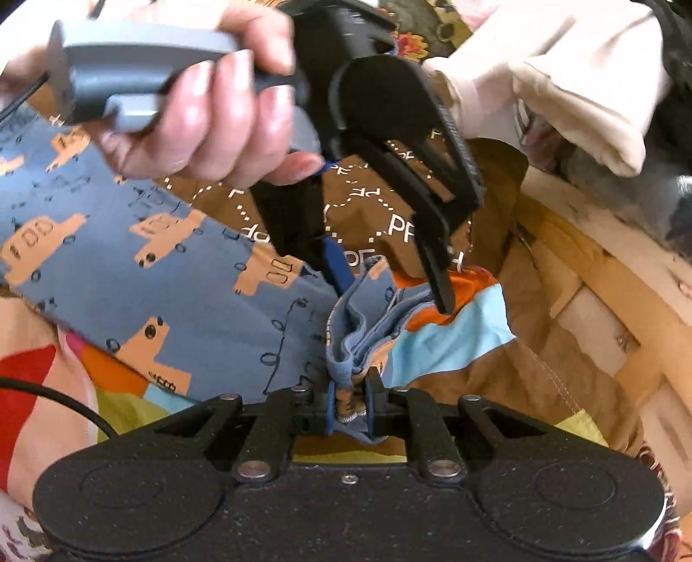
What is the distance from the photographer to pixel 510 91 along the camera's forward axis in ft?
1.04

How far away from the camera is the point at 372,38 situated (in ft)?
0.43

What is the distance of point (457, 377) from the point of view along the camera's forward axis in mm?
203

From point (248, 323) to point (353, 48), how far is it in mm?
163

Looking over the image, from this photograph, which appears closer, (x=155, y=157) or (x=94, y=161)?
(x=155, y=157)

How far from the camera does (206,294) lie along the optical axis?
0.19m

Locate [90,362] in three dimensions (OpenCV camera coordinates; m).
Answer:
(-0.132, 0.032, 0.122)

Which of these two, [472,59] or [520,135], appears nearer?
[472,59]

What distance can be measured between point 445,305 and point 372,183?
25.7 centimetres

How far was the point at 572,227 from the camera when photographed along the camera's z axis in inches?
16.13

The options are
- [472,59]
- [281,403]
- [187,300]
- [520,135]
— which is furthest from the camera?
[520,135]

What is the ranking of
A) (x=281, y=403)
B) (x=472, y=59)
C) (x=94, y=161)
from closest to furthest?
(x=281, y=403)
(x=94, y=161)
(x=472, y=59)

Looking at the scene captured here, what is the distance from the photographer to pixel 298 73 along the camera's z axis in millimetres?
125

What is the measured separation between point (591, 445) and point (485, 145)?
509 millimetres

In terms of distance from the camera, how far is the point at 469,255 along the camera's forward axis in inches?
11.65

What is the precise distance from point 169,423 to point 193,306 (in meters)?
0.12

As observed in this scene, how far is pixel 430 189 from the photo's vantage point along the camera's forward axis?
0.484 feet

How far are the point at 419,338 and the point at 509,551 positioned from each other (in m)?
0.21

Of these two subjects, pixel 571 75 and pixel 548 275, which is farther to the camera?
pixel 548 275

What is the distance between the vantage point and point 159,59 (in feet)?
0.23

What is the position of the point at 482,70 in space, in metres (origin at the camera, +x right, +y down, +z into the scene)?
(0.161, -0.279, 0.297)

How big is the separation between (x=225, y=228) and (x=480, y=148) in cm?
40.7

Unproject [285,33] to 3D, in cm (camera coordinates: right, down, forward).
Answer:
(-2.6, -10.7, 9.6)
